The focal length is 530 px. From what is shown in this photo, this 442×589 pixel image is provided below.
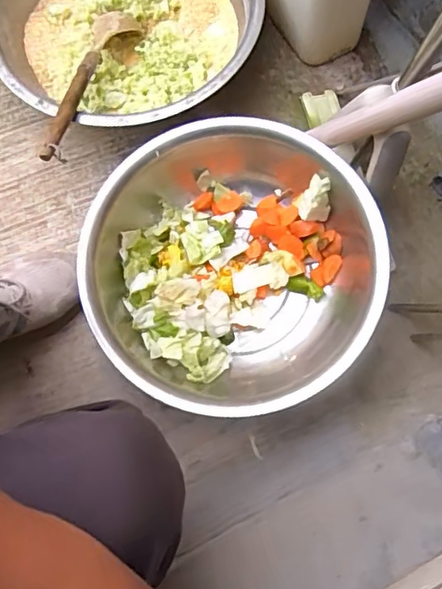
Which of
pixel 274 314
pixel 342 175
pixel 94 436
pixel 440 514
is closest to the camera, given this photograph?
pixel 94 436

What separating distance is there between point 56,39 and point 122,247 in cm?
35.5

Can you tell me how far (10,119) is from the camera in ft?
2.60

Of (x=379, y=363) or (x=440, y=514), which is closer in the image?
(x=440, y=514)

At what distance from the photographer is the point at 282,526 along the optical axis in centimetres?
58.0

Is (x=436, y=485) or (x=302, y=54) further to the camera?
(x=302, y=54)

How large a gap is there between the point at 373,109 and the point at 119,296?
0.38 m

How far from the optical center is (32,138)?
30.94 inches

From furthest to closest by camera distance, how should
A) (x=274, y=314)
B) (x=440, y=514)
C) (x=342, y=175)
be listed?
(x=274, y=314), (x=342, y=175), (x=440, y=514)

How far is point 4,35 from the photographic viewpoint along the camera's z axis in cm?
71.8

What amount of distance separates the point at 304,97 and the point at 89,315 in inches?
17.45

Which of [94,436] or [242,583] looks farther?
[242,583]

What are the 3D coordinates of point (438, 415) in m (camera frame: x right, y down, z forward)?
(0.240, 0.129, 0.591)

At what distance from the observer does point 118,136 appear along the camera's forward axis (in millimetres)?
776

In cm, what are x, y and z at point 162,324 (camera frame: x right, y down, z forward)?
(-7.0, 3.2, 66.7)

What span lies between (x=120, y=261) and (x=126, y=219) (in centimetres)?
6.9

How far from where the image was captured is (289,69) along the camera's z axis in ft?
2.55

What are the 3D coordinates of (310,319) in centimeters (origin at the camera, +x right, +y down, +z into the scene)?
(11.8, 2.8, 69.6)

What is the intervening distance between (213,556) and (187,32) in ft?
2.25

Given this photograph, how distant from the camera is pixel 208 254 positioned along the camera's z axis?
0.68m

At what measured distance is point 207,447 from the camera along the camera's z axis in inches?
26.54

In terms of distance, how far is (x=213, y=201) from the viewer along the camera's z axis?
0.72 metres

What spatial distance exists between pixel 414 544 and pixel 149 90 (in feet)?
2.12
